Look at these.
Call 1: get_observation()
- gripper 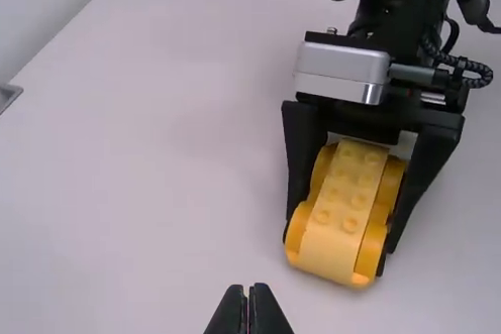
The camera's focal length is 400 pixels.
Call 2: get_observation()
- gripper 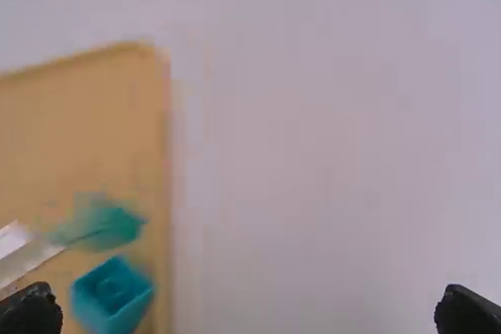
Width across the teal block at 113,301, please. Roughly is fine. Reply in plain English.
The teal block at 113,301 has a width of 4 cm.

